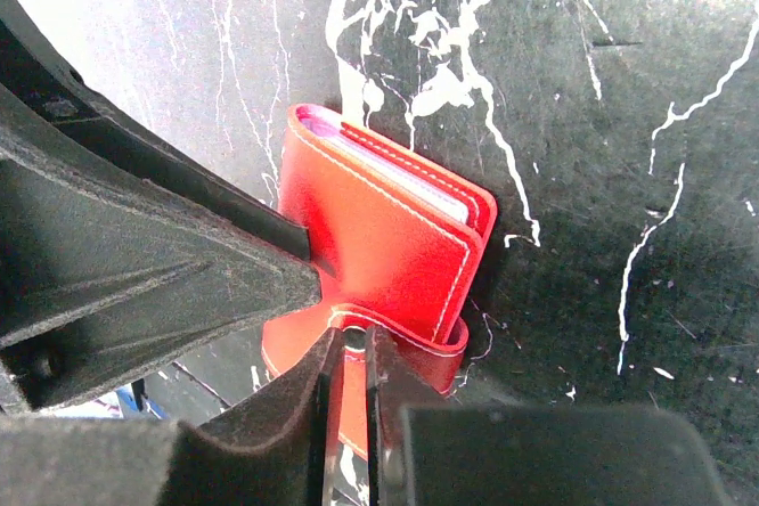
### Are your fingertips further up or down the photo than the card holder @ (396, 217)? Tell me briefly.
In the photo, the fingertips appear further down.

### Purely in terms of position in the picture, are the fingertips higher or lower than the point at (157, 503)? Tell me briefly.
In the picture, the fingertips appear higher than the point at (157, 503).

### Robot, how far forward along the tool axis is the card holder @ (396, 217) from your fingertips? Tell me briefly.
Roughly 0.018 metres.

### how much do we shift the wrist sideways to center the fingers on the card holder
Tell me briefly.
About 0.013 metres right, I think.

